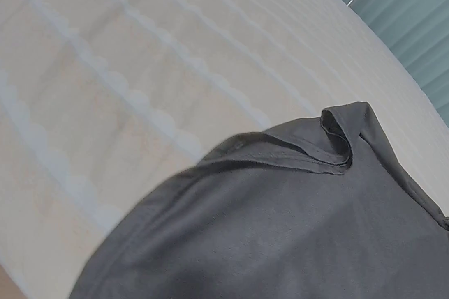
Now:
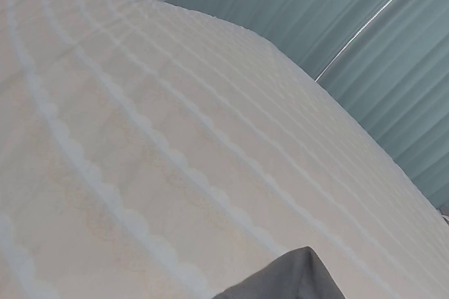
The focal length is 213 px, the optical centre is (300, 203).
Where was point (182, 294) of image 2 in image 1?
[304, 110]
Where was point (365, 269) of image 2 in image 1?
[394, 140]
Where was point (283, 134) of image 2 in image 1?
[335, 45]
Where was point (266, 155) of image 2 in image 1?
[328, 56]
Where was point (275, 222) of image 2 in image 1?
[341, 94]
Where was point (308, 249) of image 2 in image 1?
[367, 104]
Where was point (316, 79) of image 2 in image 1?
[348, 4]
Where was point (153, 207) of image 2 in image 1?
[279, 69]
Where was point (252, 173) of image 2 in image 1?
[323, 65]
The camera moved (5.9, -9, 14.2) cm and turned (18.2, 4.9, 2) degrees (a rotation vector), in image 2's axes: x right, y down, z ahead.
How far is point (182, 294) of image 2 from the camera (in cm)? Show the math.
Same point in image 1: (304, 110)
Lens distortion: too large to triangulate
Depth by eye ≈ 12.4 cm
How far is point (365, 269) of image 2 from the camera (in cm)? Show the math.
Same point in image 1: (394, 140)
Lens distortion: too large to triangulate
Depth by eye ≈ 28.1 cm
